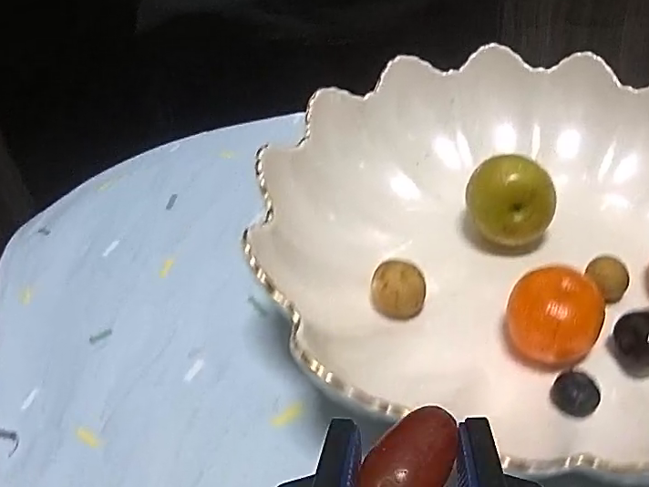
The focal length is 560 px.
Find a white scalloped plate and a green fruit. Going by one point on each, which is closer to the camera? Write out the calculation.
White scalloped plate: pixel (370, 184), depth ≈ 31.0 cm
Green fruit: pixel (507, 193), depth ≈ 27.5 cm
Comparison: 27.5 < 31.0
Closer: green fruit
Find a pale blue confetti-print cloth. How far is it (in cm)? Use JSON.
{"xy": [152, 395], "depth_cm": 24.8}
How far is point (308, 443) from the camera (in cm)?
23.4
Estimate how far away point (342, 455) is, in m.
0.106
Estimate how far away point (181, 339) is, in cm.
27.1
